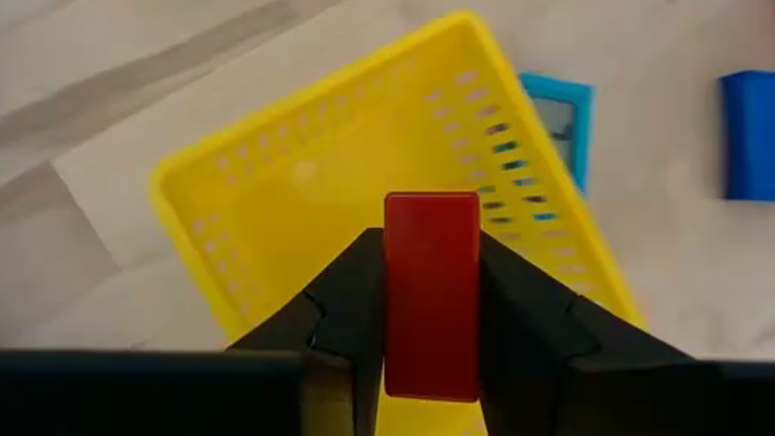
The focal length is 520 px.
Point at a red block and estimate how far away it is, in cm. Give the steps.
Pixel: (430, 286)
Edge pixels: (432, 192), (432, 399)
Size in the image = 399 − 192 = 207 px
Physical size ≈ 3.3 cm
Distance from the camera = focal length × physical size / size in the image = 520 × 3.3 / 207 = 8.3 cm
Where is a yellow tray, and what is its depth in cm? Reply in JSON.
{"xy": [335, 170], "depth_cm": 21.4}
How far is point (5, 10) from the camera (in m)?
0.191
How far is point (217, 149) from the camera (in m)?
0.151
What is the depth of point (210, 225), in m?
0.190
